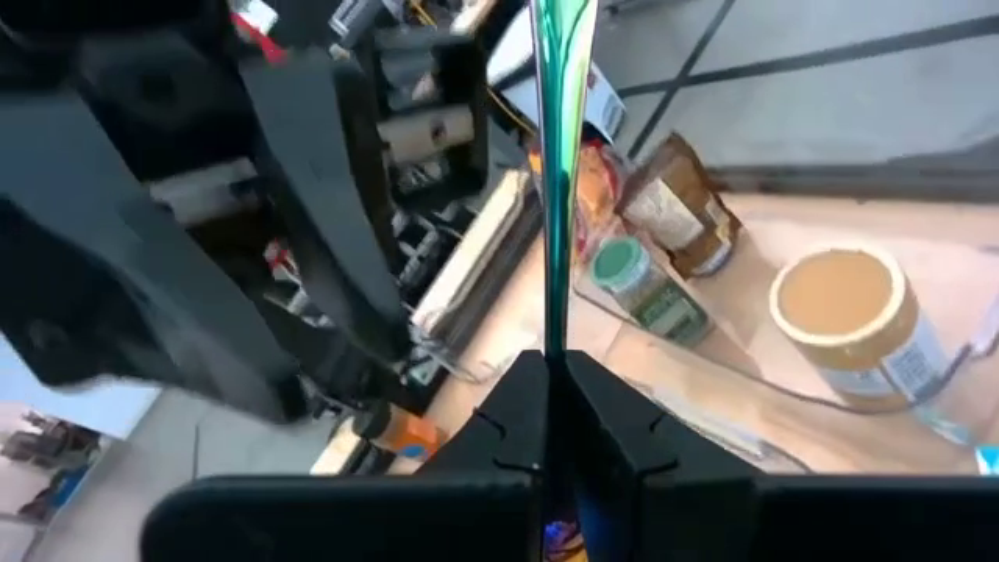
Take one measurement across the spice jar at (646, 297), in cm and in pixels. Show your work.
Actual size ≈ 4.1 cm
Edge pixels: (629, 315), (668, 276)
Size in pixels = √((668 − 629)² + (315 − 276)²) = 55 px
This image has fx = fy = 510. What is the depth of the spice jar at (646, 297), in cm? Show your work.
Distance from the camera = focal length × actual size / size in pixels = 510 × 4.1 / 55 = 38.0 cm
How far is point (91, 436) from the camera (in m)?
4.180
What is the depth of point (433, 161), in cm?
16.7
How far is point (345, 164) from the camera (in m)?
0.115
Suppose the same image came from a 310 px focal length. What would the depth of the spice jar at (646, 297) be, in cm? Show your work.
Distance from the camera = focal length × actual size / size in pixels = 310 × 4.1 / 55 = 23.1 cm
